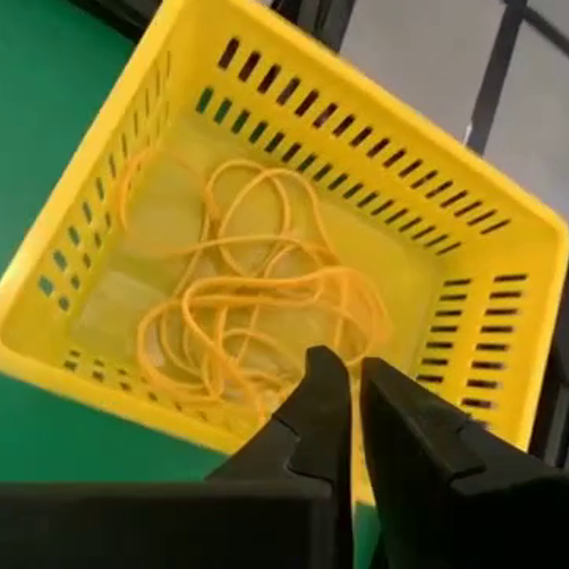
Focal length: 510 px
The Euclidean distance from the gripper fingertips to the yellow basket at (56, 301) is 8.1 cm.
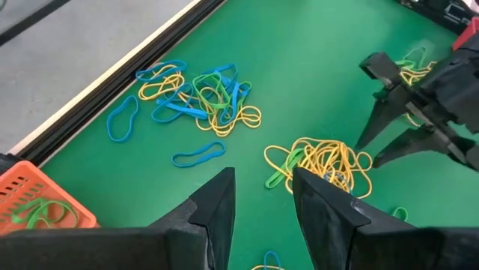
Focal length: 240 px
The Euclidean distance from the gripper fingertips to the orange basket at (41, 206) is 30.9 cm.
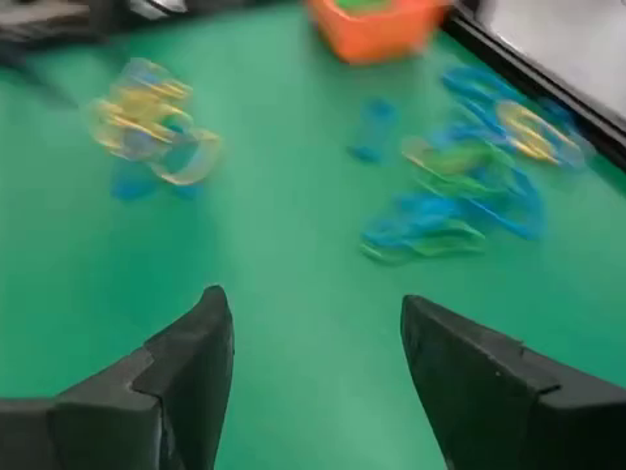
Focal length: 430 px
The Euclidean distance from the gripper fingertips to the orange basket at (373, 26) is 39.1 cm.
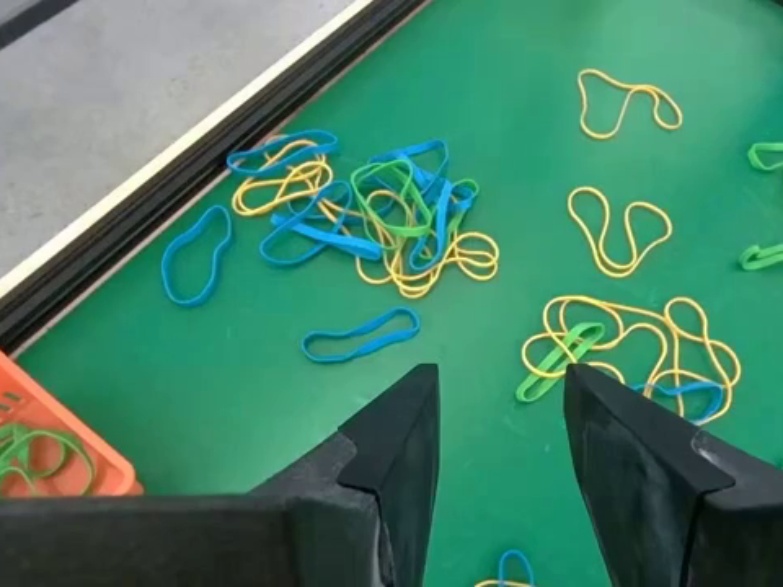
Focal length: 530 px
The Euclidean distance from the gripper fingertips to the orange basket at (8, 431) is 31.8 cm.
